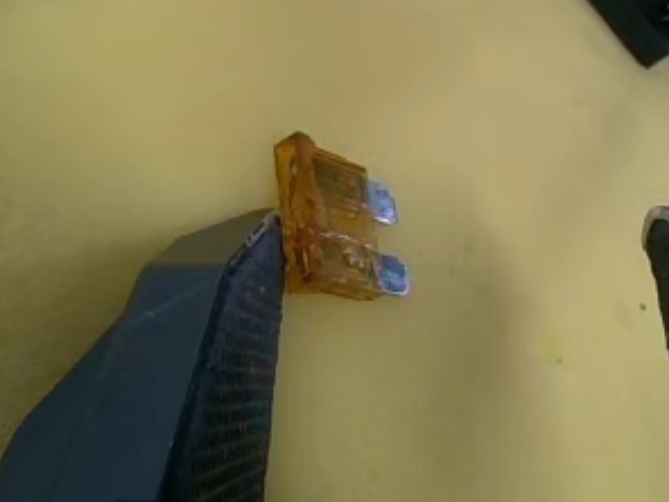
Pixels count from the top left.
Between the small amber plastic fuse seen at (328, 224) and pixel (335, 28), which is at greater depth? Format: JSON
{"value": "pixel (335, 28)"}

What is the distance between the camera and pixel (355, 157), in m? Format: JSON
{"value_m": 0.120}

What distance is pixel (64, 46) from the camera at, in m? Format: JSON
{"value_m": 0.097}

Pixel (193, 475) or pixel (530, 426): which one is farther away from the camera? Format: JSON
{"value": "pixel (530, 426)"}

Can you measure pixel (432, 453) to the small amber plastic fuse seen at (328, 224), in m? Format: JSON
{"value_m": 0.030}

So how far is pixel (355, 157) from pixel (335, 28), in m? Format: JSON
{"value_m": 0.023}

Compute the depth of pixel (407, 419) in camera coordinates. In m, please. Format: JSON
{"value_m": 0.107}

